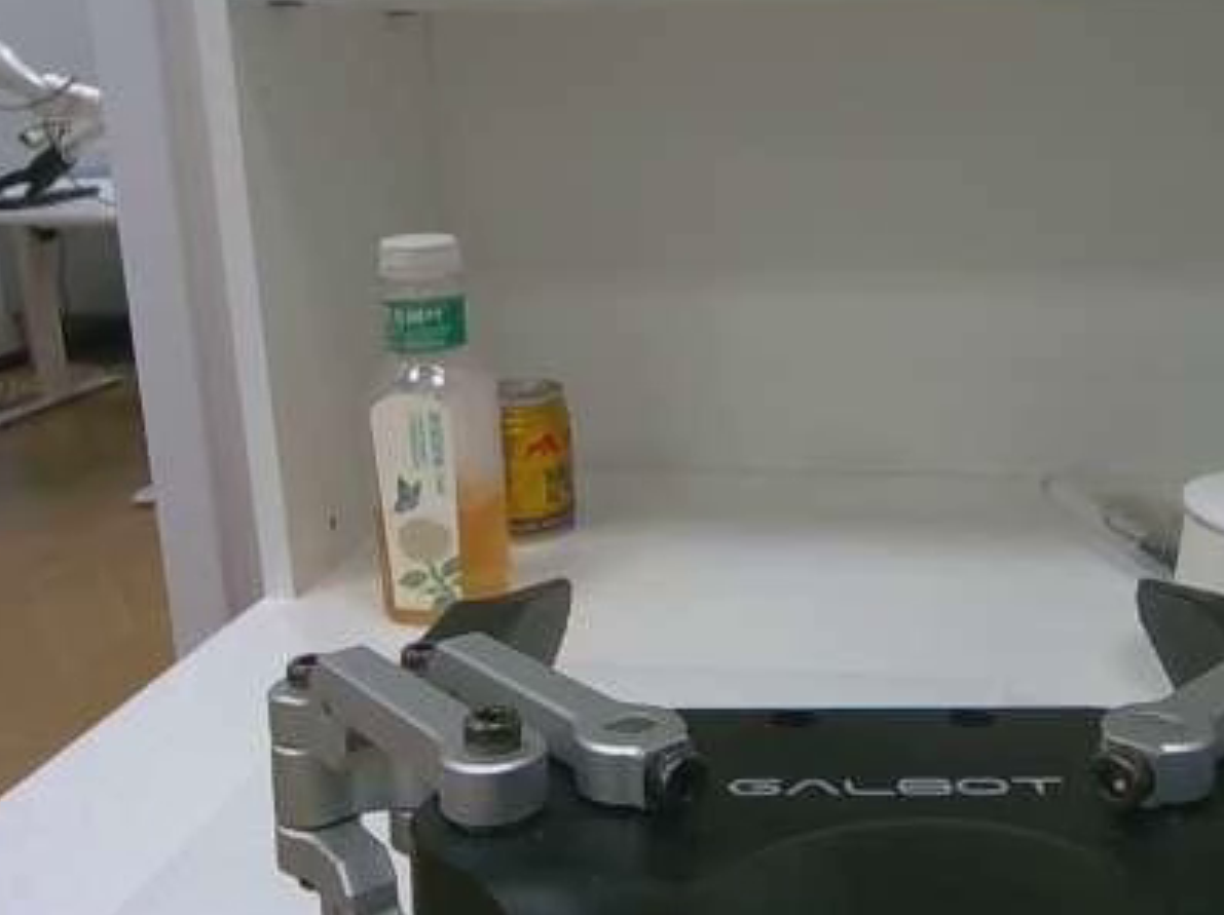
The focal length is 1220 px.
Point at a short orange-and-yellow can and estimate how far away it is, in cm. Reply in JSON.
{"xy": [534, 460], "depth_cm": 74.3}
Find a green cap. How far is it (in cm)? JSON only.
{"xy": [420, 260], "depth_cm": 61.5}
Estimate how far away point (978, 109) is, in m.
0.806
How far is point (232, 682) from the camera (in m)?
0.582
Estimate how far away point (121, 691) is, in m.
2.099
